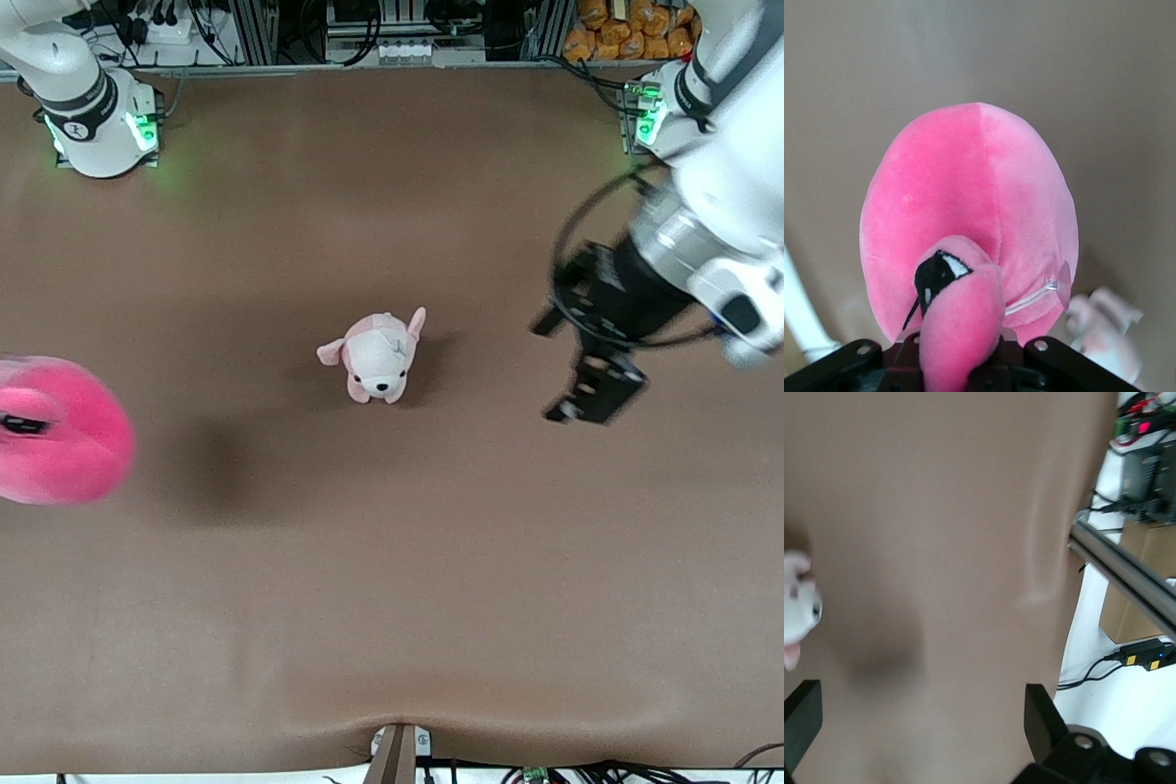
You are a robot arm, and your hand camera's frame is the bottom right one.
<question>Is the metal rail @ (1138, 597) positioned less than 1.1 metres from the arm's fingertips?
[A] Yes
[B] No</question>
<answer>A</answer>
